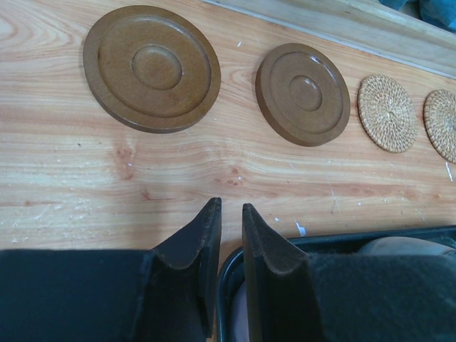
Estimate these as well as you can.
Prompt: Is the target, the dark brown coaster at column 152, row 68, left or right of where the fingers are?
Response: left

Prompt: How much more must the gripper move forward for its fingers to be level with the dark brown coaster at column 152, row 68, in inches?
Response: 5.1

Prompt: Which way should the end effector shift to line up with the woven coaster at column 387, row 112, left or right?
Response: right

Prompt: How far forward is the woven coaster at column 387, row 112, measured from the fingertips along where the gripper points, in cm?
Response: 19.1

